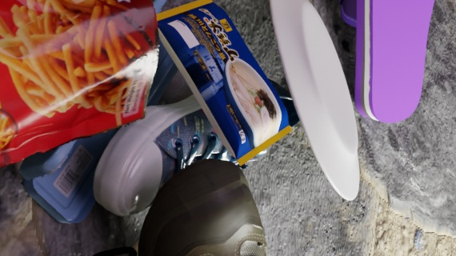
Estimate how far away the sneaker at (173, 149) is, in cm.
62.3
